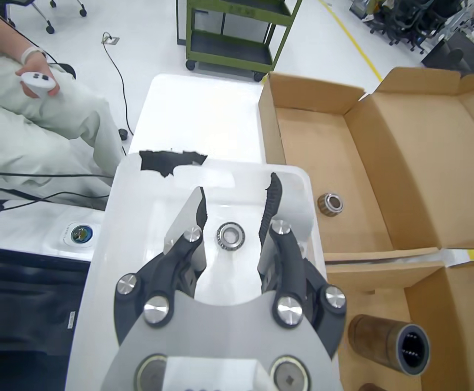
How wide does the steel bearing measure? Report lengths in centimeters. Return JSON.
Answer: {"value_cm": 3.9}
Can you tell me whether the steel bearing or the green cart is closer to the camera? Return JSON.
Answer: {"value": "steel bearing"}
